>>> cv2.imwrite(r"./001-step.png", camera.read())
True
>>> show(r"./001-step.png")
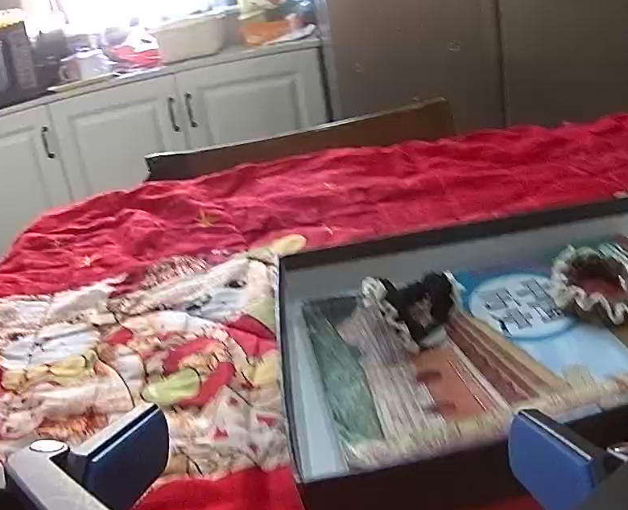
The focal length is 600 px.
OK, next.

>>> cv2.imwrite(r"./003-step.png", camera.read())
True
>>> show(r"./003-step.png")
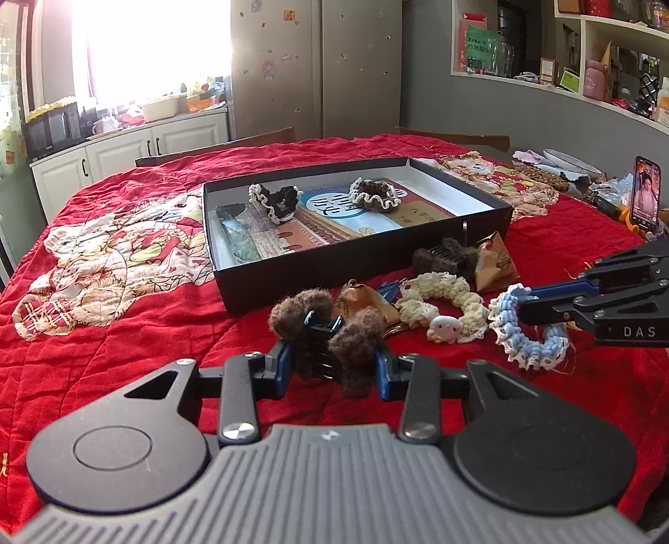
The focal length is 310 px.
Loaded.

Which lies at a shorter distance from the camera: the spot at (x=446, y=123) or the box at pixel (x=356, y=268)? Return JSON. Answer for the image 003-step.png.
{"answer": "box at pixel (x=356, y=268)"}

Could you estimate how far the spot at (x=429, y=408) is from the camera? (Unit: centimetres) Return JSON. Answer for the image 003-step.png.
{"answer_cm": 6.9}

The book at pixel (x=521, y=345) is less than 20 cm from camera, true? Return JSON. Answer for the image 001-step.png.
{"answer": false}

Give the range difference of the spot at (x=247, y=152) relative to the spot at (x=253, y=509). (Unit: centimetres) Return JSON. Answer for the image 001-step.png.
{"answer_cm": 62.5}

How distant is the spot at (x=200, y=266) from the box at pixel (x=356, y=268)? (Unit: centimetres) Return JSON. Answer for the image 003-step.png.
{"answer_cm": 15.0}

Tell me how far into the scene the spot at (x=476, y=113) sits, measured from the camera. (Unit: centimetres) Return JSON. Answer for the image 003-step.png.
{"answer_cm": 117.2}

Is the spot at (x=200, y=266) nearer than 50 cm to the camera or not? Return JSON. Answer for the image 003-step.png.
{"answer": true}

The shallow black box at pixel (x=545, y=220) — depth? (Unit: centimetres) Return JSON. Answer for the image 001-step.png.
{"answer_cm": 42.9}

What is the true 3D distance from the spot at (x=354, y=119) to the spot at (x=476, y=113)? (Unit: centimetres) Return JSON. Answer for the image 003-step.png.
{"answer_cm": 63.8}

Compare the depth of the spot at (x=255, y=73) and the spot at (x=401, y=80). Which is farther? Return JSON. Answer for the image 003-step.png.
{"answer": "spot at (x=401, y=80)"}

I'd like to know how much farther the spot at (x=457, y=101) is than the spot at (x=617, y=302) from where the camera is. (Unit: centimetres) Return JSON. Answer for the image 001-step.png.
{"answer_cm": 116.0}

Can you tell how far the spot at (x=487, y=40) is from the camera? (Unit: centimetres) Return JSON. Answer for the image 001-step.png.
{"answer_cm": 144.0}

